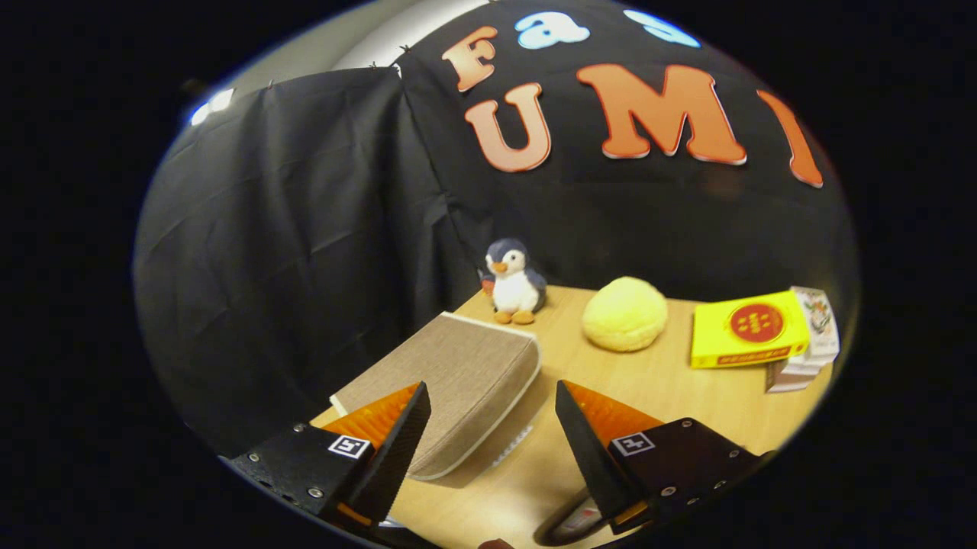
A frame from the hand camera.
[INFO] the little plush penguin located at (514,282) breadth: 13 cm
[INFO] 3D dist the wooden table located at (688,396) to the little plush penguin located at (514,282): 51 cm
